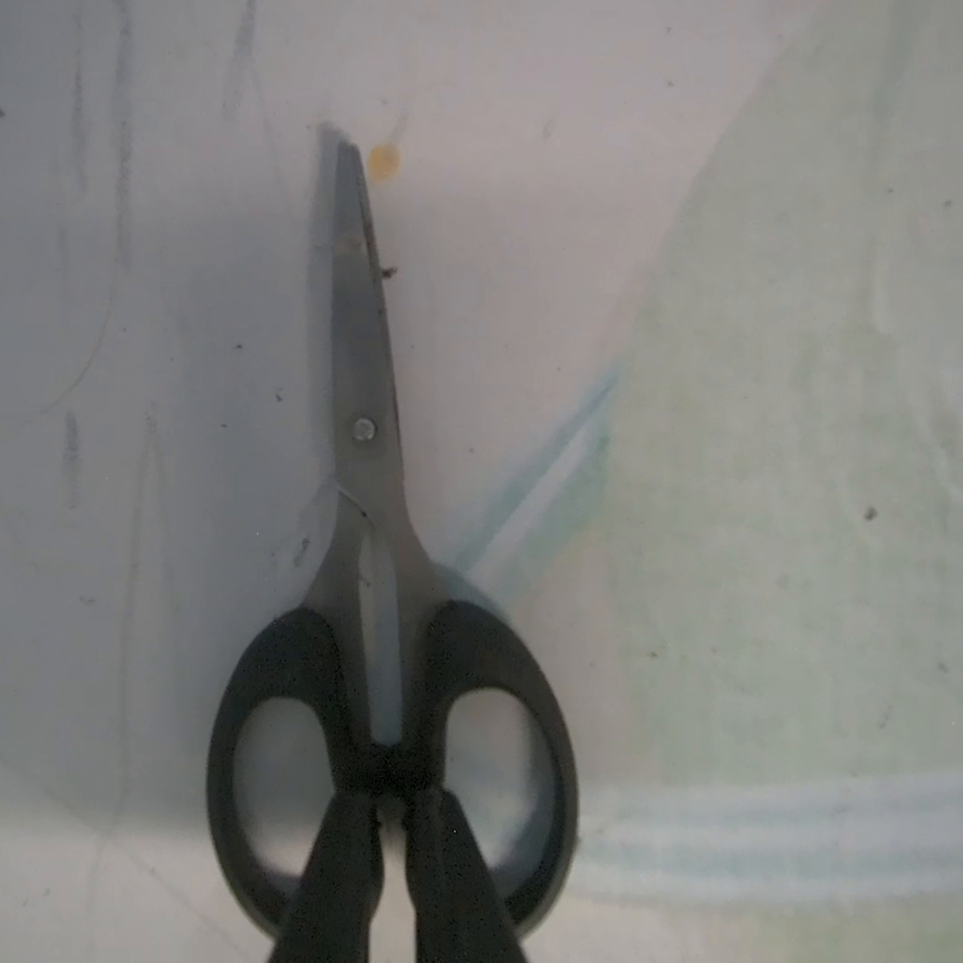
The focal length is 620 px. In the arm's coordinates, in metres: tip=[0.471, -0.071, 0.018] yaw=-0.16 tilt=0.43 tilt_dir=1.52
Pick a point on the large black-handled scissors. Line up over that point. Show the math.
Large black-handled scissors: pixel (463, 655)
Spot straight below the gripper: (394, 776)
Error right in the image ≈ 0.010 m
Error up in the image ≈ 0.020 m
Image right, in the arm's axes = (cos(yaw), sin(yaw)) = (cos(-0.16), sin(-0.16)) = (0.987, -0.159)
Image up, in the arm's axes = (-sin(yaw), cos(yaw)) = (0.159, 0.987)
Move = error right × image right + error up × image up = 0.010 × (0.987, -0.159) + 0.020 × (0.159, 0.987) = (0.013, 0.018) m
Target = tip + move = (0.471, -0.071) + (0.013, 0.018) = (0.484, -0.053) m
Length of the move = √(0.013² + 0.018²) = 0.022 m
Lined up before moving (within 0.02 m)? 0.022 ≥ 0.02, so no
